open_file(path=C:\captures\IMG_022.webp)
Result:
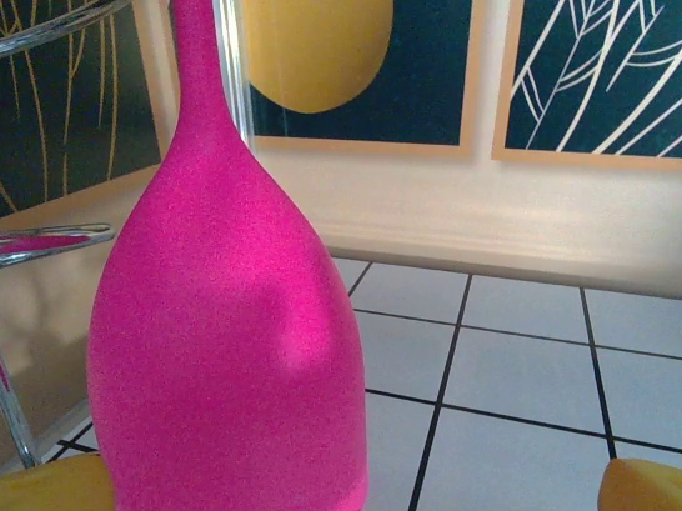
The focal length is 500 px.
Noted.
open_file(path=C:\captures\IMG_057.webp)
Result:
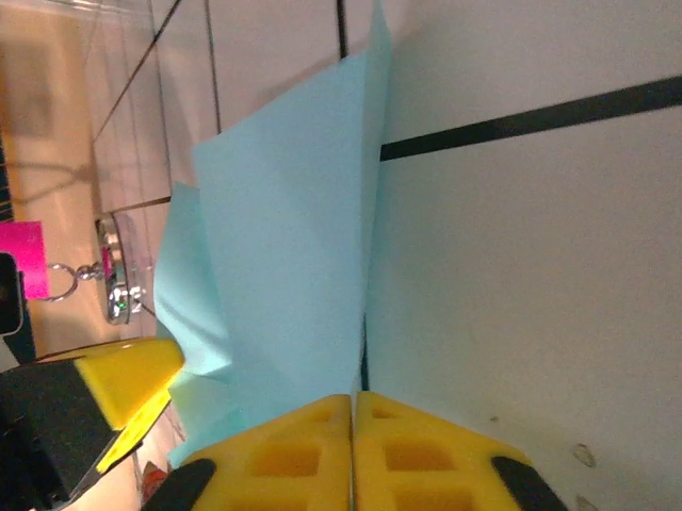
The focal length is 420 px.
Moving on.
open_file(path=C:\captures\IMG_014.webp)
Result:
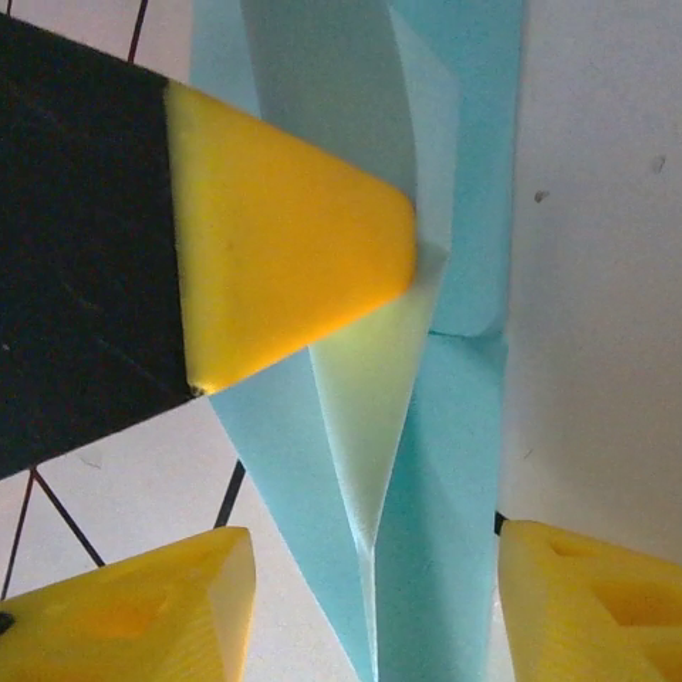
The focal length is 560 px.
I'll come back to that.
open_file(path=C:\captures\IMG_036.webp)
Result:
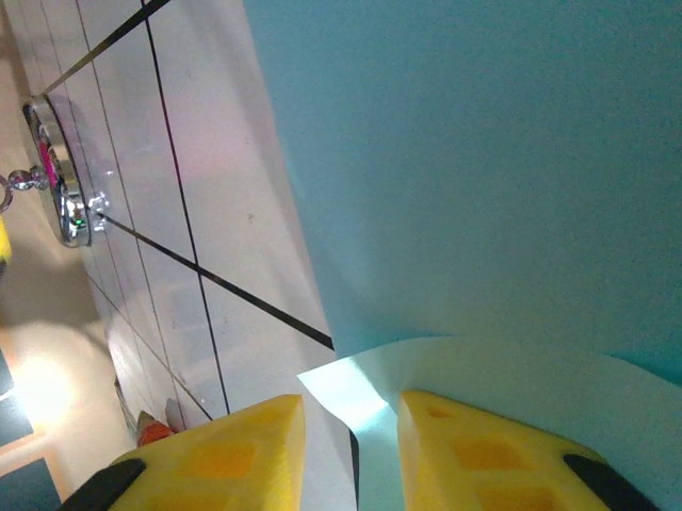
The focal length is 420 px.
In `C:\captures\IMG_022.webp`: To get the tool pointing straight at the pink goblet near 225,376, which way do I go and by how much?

Left by 0.029 m; up by 0.008 m.

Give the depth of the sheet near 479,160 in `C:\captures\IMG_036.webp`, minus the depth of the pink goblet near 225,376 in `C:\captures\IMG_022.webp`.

-0.045 m.

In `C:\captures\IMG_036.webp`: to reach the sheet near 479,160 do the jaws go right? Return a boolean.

True

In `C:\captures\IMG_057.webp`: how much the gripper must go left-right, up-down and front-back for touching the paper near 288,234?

Left by 0.019 m; up by 0.018 m; forward by 0.059 m.

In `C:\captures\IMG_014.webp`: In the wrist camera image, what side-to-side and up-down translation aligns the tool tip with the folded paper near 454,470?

Right by 0.016 m; up by 0.003 m.

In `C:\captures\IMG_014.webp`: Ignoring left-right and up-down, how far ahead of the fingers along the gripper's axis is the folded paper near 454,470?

0.017 m.

